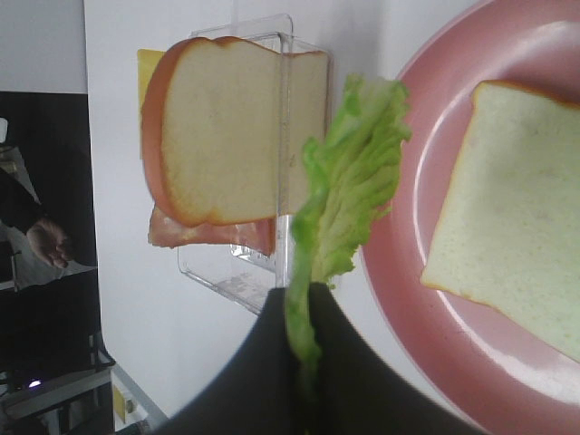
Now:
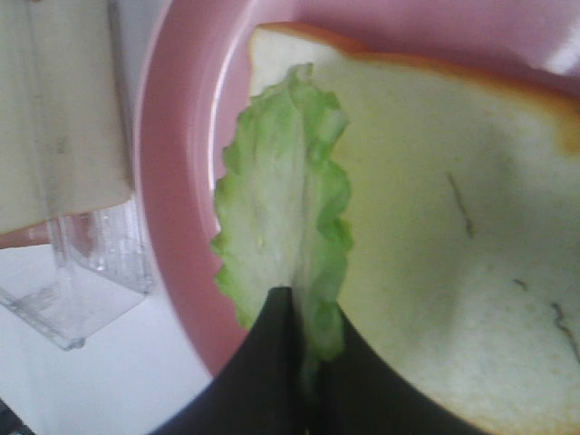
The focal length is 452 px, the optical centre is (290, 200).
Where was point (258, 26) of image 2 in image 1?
[483, 82]
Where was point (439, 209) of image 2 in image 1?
out of view
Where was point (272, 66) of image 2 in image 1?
[492, 109]
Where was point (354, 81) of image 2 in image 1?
[569, 121]
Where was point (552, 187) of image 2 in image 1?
out of view
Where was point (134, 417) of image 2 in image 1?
hidden
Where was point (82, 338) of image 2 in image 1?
hidden
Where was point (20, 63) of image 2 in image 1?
[279, 101]
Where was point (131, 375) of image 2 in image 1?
hidden
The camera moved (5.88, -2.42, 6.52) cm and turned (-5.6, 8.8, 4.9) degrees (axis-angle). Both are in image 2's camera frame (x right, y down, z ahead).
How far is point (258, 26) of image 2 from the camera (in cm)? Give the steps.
Same point in image 1: (483, 82)
Lens distortion: small
Without the rotation = (483, 82) rotated by (5.6, -8.8, -4.9) degrees = (398, 28)
Shift in x = 398 - 258 = 140 px
Pixels from centre = 398 - 290 = 108 px
Depth = (focal length · move right - pixels from centre · move ahead) / shift = (452 · 5.88 - 108 · 6.52) / 140 = (2657.76 - 704.16) / 140 = 1953.6 / 140 = 14.0 cm
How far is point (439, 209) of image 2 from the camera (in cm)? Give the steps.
Same point in image 1: out of view, so can't triangulate
Depth ≈ 11.2 cm
